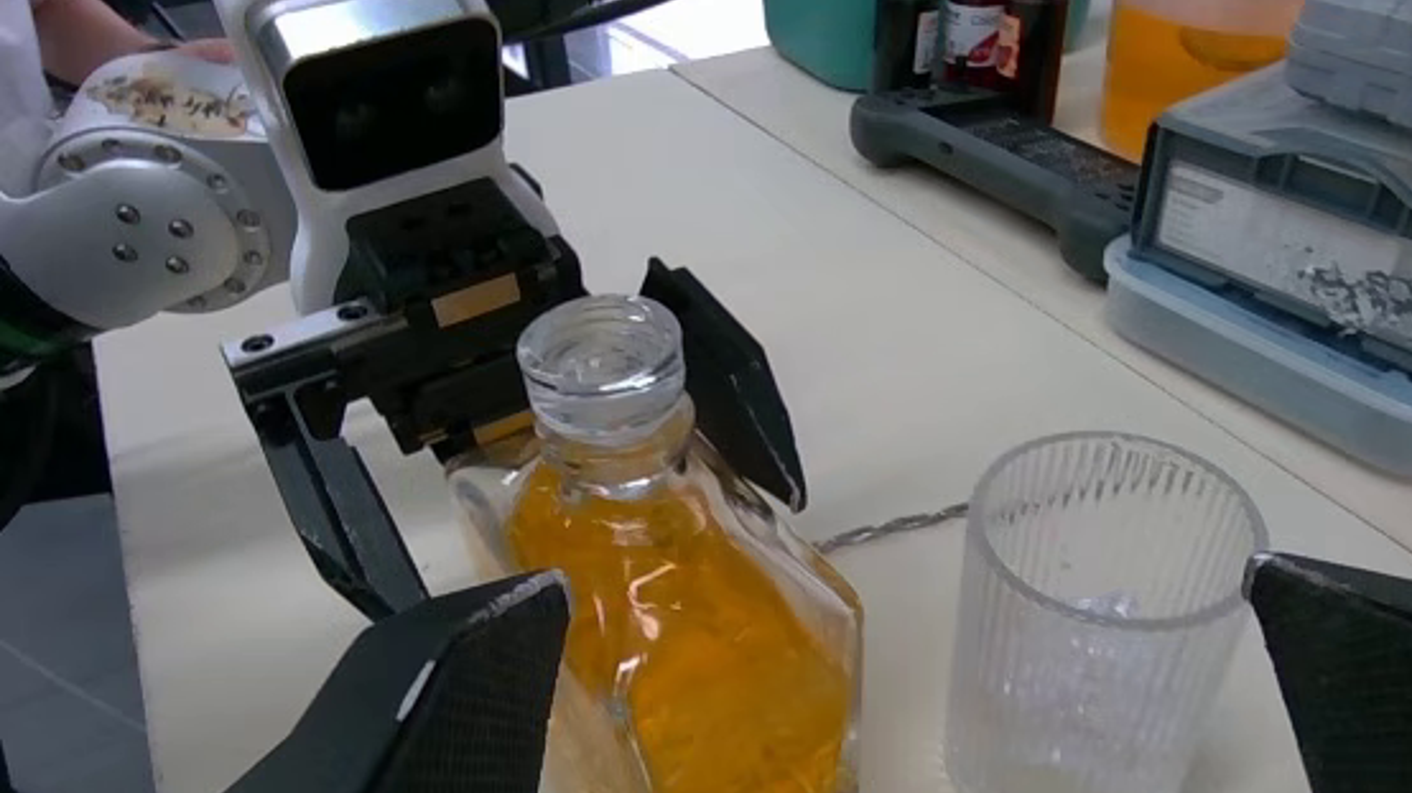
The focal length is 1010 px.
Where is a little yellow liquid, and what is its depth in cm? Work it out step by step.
Pixel: (727, 689)
Opposite edges: (620, 724), (813, 638)
Apparent size = sqrt((813 - 620)**2 + (724 - 638)**2) = 211 px
Physical size ~ 3.8 cm
Depth = focal length * physical size / apparent size = 1010 * 3.8 / 211 = 18.2 cm
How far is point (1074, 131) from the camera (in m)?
0.620
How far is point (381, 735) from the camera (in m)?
0.065
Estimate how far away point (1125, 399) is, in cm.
42.6
